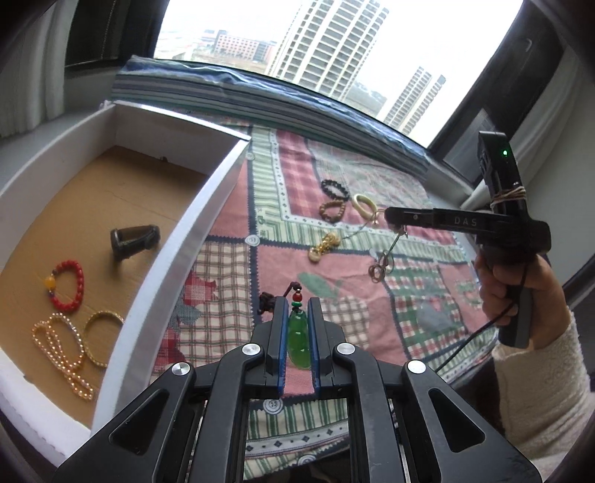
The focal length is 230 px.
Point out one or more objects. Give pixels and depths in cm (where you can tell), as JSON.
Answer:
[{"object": "red bead bracelet", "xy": [69, 284]}, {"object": "green jade pendant", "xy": [298, 338], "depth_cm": 11.4}, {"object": "thin chain", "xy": [383, 264]}, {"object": "white box", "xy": [179, 248], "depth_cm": 18.7}]

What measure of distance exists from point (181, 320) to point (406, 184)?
2.735 feet

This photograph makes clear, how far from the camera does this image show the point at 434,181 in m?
0.92

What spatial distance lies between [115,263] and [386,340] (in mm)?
416

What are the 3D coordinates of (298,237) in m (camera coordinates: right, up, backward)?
(0.004, 0.014, -0.394)

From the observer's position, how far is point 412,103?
74.6cm

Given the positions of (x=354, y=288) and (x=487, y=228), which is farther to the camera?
(x=354, y=288)

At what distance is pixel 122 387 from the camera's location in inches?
3.98

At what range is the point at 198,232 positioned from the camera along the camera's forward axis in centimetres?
25.0

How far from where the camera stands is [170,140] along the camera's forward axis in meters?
0.34

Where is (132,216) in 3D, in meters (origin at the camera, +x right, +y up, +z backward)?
(-0.244, 0.044, -0.280)

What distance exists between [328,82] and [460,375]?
0.94 metres

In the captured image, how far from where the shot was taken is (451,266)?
0.57 meters

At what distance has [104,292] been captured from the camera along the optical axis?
0.668 ft

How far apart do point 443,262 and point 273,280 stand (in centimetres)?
51.6

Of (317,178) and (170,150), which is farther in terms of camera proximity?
(317,178)

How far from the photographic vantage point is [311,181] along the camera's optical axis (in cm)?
52.4

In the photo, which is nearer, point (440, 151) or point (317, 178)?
point (317, 178)
